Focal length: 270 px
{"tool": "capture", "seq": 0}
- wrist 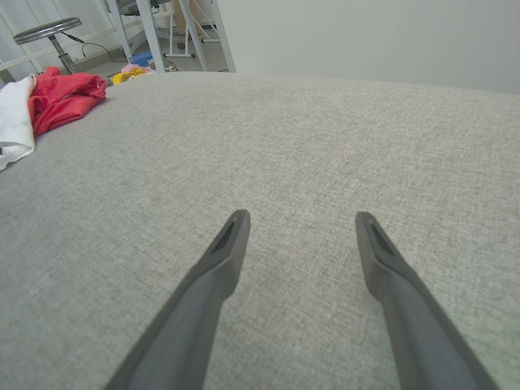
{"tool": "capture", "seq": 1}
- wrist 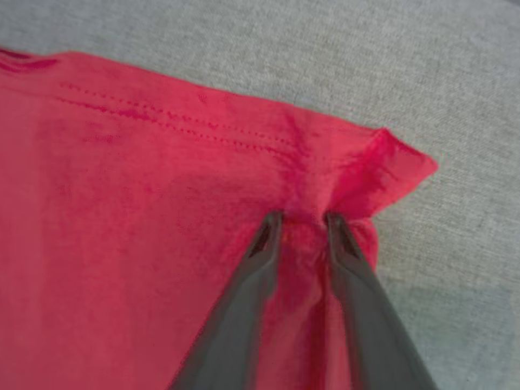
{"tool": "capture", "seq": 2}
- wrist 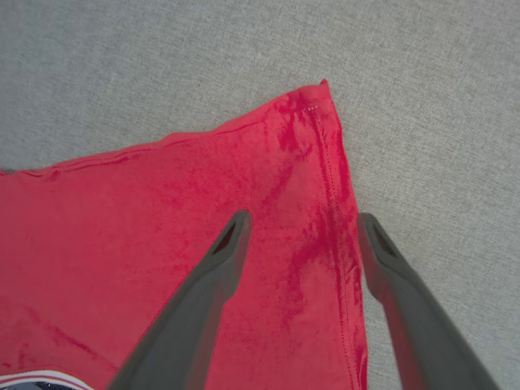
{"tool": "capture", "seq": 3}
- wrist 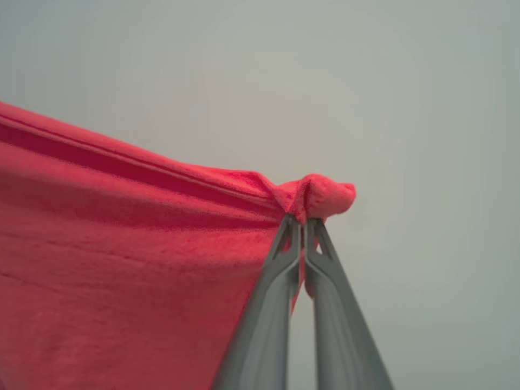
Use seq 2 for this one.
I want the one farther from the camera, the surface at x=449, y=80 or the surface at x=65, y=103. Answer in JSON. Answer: {"result": "surface at x=65, y=103"}
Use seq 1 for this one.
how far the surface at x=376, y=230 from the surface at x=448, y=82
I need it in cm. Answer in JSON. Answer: {"result_cm": 5.8}
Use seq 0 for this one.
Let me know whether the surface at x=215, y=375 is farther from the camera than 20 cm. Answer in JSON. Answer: {"result": false}
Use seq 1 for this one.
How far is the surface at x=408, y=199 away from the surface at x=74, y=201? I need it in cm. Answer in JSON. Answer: {"result_cm": 11.8}
